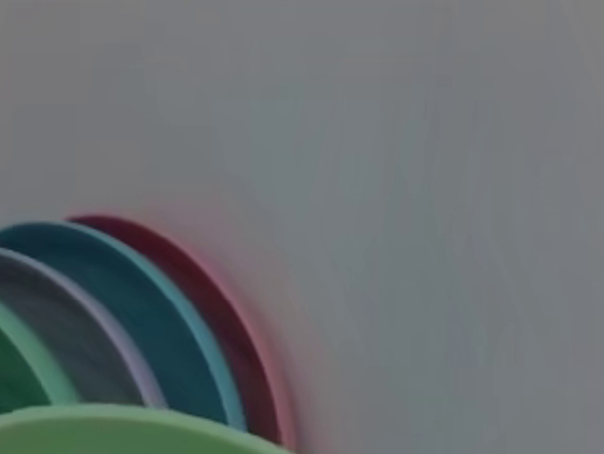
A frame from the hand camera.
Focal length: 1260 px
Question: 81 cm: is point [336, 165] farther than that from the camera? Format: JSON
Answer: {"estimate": false}

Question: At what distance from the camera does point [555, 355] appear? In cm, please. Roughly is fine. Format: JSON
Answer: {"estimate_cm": 42}

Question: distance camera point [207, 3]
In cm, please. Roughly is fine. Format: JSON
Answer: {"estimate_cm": 45}

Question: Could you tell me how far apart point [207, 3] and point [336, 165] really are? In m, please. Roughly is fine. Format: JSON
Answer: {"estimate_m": 0.07}

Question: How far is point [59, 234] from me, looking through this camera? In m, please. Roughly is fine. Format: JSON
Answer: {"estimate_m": 0.46}

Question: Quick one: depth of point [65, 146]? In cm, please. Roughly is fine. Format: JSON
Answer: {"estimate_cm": 50}

